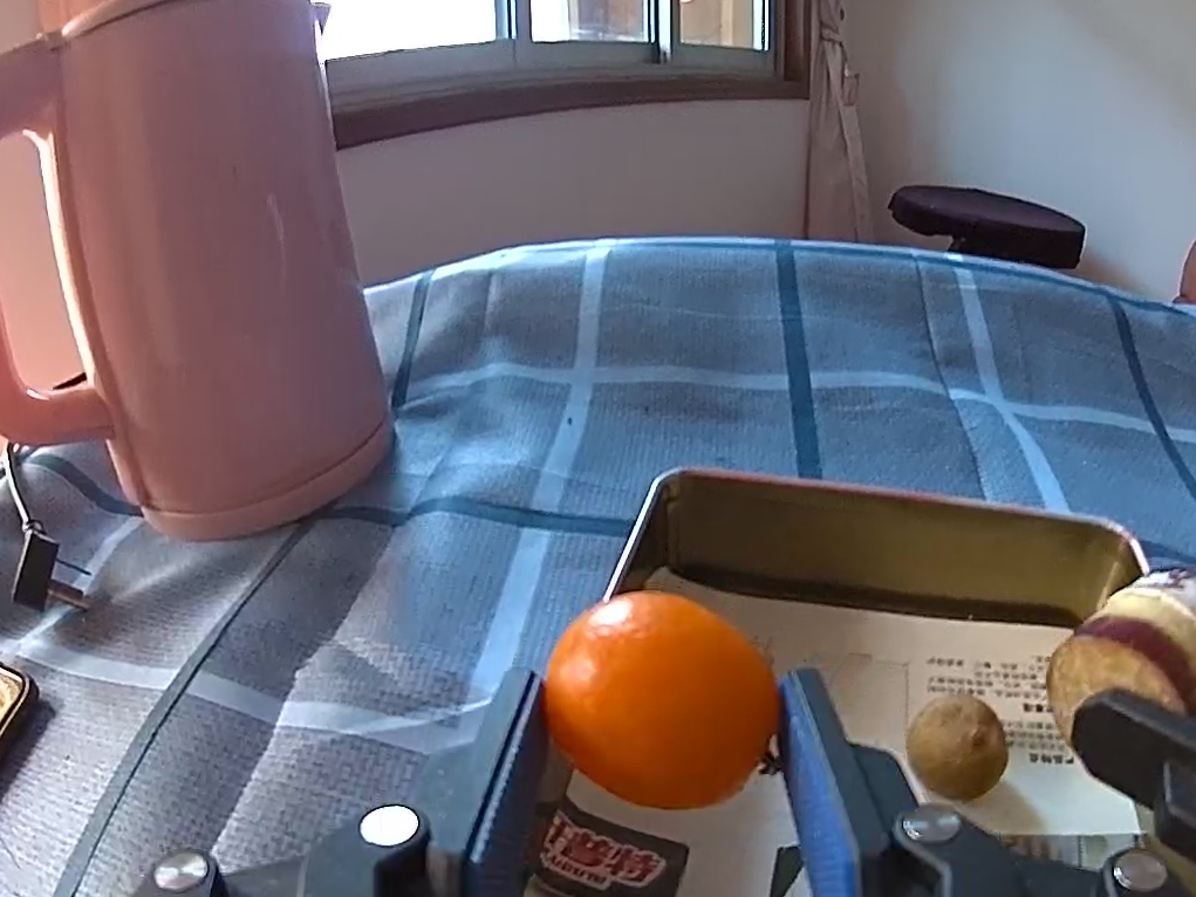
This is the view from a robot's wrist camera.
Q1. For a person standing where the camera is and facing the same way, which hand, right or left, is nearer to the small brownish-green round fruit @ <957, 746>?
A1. right

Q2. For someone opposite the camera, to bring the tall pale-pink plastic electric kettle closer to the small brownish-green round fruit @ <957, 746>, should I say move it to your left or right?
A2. left

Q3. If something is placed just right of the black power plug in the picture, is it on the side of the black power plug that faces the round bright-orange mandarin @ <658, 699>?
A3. yes

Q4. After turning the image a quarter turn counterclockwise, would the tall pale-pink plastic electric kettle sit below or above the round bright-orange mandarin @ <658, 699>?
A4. below

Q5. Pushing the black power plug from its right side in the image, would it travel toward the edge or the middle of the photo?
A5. the edge

